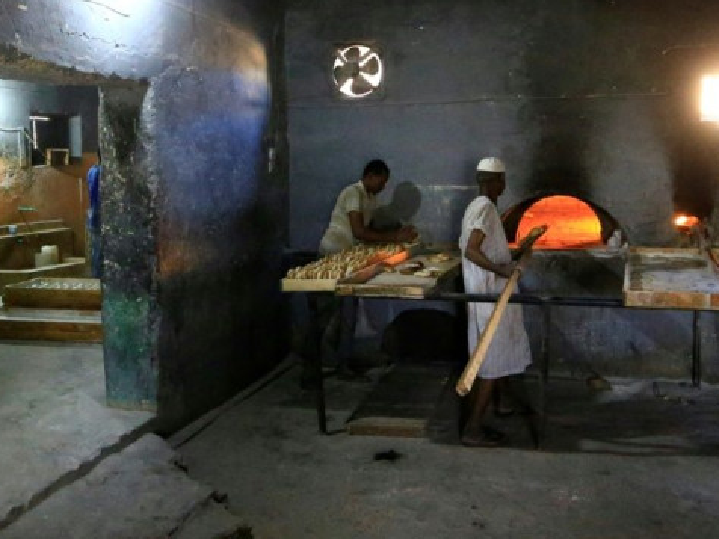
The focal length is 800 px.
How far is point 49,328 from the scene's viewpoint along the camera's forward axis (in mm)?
8555

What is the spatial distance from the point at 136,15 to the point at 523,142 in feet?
13.5

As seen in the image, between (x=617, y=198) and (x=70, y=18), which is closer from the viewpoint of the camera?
(x=70, y=18)

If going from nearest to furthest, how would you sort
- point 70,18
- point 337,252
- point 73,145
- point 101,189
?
1. point 70,18
2. point 101,189
3. point 337,252
4. point 73,145

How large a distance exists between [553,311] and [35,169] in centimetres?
784

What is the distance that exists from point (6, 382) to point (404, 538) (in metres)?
4.09

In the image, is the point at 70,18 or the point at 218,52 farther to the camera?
the point at 218,52

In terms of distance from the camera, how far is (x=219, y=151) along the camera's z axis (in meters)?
7.16

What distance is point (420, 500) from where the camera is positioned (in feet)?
17.7

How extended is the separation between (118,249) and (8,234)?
596cm

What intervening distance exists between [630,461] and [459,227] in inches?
128

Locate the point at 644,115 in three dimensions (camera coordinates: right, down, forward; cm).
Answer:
(280, -152, 789)

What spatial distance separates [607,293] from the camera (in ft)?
26.4

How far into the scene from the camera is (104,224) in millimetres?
6181

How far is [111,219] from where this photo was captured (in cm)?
618

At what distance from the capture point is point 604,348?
8201mm

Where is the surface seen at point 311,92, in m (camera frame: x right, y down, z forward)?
(-0.52, -1.93, 8.71)

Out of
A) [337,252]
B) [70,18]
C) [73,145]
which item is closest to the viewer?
[70,18]

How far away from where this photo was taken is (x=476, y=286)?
21.6ft

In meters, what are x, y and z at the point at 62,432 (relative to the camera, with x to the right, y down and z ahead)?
(-2.12, 1.16, 5.76)

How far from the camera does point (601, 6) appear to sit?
7899mm

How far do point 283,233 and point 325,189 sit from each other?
671 mm
